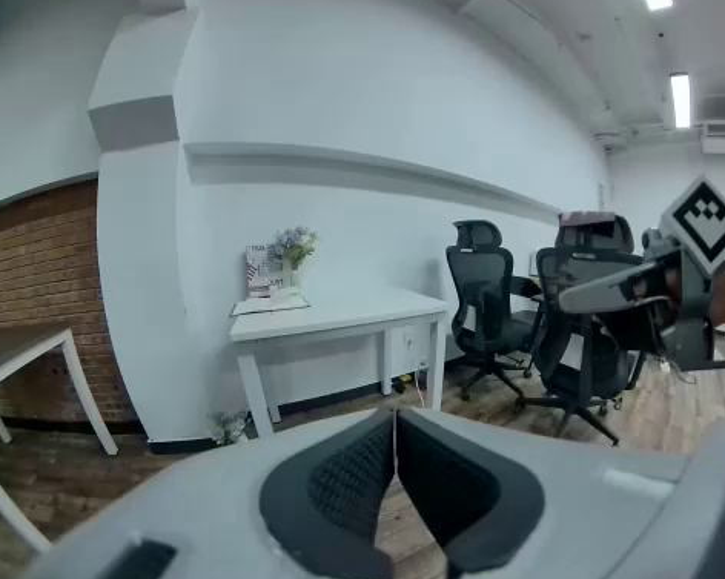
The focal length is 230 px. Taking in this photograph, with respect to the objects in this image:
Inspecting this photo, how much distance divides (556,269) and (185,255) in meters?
1.697

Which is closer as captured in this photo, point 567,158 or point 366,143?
point 366,143

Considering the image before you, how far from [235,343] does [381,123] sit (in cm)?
125.3

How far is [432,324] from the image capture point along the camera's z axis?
3.129 feet

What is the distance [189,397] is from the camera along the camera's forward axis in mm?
947

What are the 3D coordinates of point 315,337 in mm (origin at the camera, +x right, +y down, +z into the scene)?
(-149, 149, 720)

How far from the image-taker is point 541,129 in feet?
5.451

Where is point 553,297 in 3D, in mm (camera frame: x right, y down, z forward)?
(916, 31, 895)

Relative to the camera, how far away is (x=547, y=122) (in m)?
1.696

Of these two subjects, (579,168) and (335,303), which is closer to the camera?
(335,303)

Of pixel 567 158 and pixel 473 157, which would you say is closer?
pixel 473 157

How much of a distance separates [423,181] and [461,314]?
36.25 inches

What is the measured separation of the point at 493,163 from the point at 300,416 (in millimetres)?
2213

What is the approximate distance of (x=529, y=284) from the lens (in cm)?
145.9

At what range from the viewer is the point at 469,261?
1.278m

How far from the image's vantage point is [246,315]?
0.811 metres

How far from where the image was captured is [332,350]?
137.4cm

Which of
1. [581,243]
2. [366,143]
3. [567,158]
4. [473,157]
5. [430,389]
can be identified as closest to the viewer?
[581,243]

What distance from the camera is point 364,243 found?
1.356m

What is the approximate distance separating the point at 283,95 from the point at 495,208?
5.664ft

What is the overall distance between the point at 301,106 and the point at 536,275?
243.1 cm

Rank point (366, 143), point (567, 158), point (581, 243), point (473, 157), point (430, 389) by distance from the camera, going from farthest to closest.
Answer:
point (567, 158)
point (473, 157)
point (366, 143)
point (430, 389)
point (581, 243)

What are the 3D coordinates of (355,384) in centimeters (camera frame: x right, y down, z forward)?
(-5.5, 62.8, 146.3)
